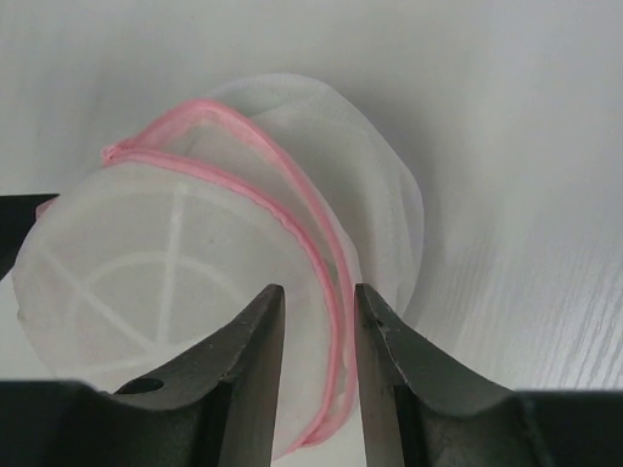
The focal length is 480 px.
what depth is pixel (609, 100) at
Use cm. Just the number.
21.4
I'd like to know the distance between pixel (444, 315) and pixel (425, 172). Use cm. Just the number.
7.4
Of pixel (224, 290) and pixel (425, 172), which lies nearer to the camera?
pixel (224, 290)
